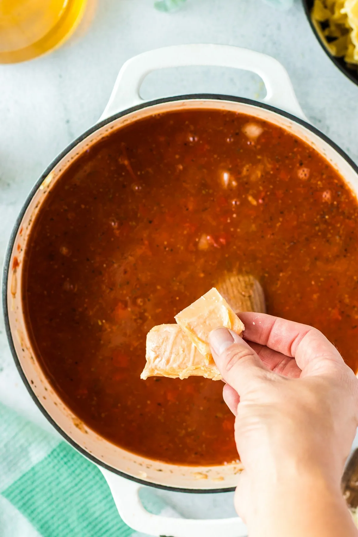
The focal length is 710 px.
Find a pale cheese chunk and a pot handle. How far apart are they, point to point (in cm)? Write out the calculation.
Pale cheese chunk: pixel (175, 355), depth ≈ 46.5 cm
Pot handle: pixel (202, 58), depth ≈ 48.8 cm
Difference in the image plane ≈ 20.2 cm
Depth difference = 48.8 − 46.5 = 2.3 cm
Distance = √(difference in the image plane² + depth difference²) = √(20.2² + 2.3²) = 20.3 cm
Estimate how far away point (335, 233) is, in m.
0.532
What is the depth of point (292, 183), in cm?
52.8
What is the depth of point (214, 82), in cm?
53.7
